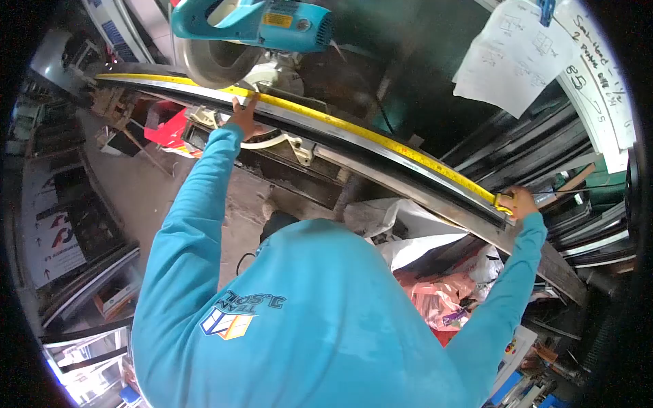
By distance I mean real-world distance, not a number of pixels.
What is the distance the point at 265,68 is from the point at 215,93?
7.40 inches

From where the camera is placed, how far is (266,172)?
66.6 cm

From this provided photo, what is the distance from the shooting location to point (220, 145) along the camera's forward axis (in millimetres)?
367

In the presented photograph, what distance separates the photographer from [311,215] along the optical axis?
146.9 cm

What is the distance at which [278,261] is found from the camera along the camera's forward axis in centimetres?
32.3

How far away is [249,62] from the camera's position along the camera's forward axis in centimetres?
38.6

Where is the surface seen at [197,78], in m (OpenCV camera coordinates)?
(-0.262, -0.251, 0.307)

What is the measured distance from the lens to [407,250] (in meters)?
0.73

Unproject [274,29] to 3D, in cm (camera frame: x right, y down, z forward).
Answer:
(-8.8, -29.6, 25.7)

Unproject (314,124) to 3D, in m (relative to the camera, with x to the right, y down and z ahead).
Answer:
(-0.029, -0.201, 0.503)

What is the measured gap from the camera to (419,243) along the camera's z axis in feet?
2.29

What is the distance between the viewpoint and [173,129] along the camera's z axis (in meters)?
0.79

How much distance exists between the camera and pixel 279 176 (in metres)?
0.65
